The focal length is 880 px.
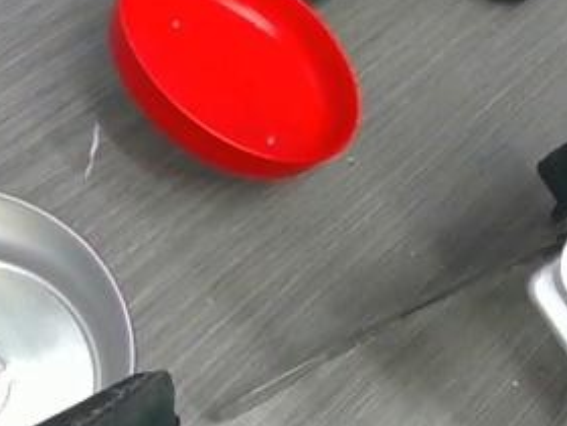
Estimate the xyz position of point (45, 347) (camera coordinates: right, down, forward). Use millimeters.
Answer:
(-89, 53, 353)

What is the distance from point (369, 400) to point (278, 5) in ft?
0.607

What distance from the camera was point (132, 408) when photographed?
13.3cm

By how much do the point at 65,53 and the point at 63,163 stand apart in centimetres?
5.0

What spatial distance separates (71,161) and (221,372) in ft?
0.351

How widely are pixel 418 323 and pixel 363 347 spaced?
3.0cm

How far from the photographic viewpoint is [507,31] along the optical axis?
1.524ft

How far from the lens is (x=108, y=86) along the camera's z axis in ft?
1.319

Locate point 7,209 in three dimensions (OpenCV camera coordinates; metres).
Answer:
(-0.089, 0.000, 0.312)

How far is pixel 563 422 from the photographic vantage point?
398mm

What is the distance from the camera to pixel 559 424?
15.61 inches

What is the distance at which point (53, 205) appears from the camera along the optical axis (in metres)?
0.379

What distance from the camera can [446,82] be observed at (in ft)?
1.461

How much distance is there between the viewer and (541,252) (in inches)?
16.63

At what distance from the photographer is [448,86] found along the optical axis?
444 mm

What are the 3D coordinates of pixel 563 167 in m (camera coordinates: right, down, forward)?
(0.106, -0.017, 0.321)
